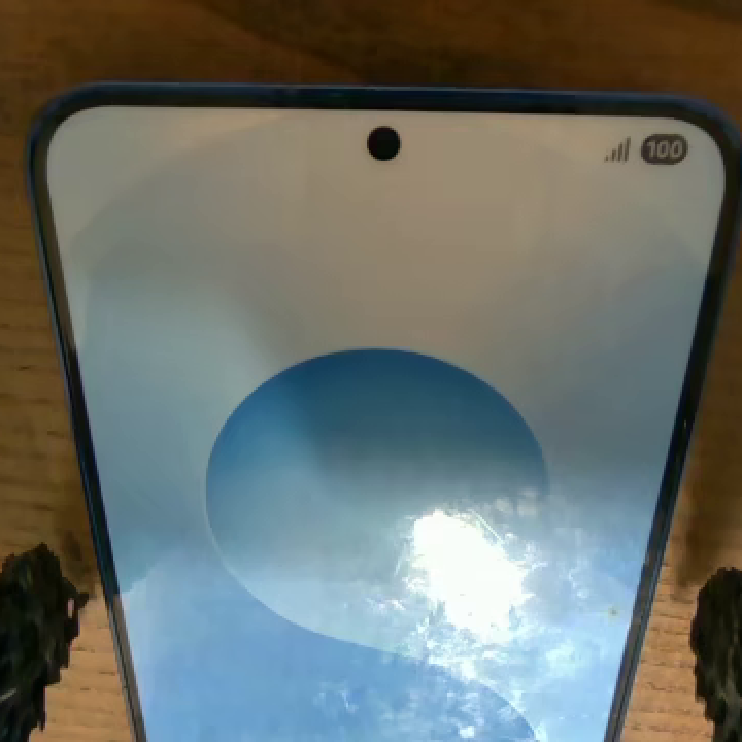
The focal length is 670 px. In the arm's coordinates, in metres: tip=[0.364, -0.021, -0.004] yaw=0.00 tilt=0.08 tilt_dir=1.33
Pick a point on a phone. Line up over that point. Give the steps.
Phone: pixel (388, 279)
Spot straight below the gripper: (376, 608)
Offset right in the image ≈ 0.001 m
Offset up in the image ≈ 0.048 m
Image right, in the arm's axes = (cos(yaw), sin(yaw)) = (cos(0.00), sin(0.00)) = (1.000, 0.000)
Image up, in the arm's axes = (-sin(yaw), cos(yaw)) = (0.000, 1.000)
Move = offset right × image right + offset up × image up = 0.001 × (1.000, 0.000) + 0.048 × (0.000, 1.000) = (0.001, 0.048) m
Target = tip + move = (0.364, -0.021) + (0.001, 0.048) = (0.365, 0.027) m
Length of the move = √(0.001² + 0.048²) = 0.048 m
Already lined up (within 0.02 m)? 0.048 ≥ 0.02, so no
